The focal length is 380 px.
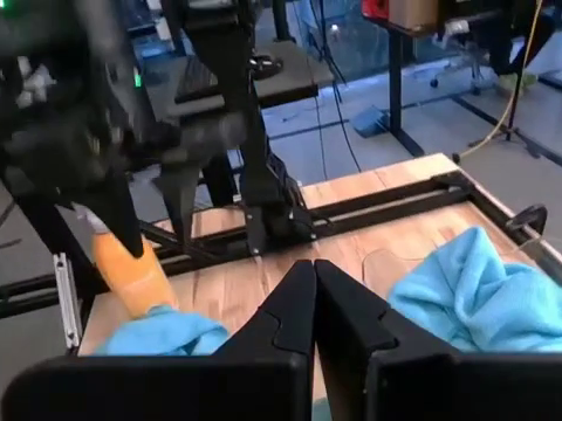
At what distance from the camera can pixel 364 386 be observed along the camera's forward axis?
61mm

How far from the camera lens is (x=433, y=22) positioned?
6.954 feet

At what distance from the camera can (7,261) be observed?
2390mm

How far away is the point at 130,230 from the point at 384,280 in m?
0.421

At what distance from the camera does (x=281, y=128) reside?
3.196 meters

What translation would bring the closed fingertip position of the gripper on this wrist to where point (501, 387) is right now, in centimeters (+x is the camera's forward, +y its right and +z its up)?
(-7.5, 1.0, 0.2)

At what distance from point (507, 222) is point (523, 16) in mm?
2094

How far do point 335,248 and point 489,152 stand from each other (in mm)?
2148

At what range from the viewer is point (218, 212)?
0.841 metres

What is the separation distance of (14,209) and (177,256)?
2937mm

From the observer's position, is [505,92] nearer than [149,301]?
No

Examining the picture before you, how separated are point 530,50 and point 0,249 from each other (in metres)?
3.836

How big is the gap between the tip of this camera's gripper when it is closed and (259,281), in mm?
556

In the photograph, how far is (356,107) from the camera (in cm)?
325.5

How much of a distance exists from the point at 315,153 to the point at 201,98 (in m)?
1.767

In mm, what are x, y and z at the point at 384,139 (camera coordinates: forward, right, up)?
(2749, 751, 514)

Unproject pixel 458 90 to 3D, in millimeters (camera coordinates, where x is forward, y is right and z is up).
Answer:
(3223, 1516, 1026)

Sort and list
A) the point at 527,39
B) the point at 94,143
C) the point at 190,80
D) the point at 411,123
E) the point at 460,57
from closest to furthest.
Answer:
the point at 94,143
the point at 190,80
the point at 527,39
the point at 411,123
the point at 460,57

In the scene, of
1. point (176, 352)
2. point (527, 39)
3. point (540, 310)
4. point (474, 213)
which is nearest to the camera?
point (540, 310)

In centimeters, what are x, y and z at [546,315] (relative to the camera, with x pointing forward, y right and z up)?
(37.9, 26.7, -10.6)

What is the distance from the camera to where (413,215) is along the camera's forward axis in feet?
2.349

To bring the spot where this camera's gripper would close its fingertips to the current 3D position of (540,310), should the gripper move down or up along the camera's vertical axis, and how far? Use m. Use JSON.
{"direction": "down", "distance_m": 0.083}

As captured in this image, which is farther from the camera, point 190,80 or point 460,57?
point 460,57

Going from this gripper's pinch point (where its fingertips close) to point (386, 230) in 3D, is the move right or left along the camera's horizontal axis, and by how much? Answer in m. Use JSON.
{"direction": "right", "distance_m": 0.184}

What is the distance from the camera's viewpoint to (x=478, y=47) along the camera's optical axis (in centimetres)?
308.7

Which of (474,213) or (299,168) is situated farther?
(299,168)

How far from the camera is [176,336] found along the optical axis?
535mm
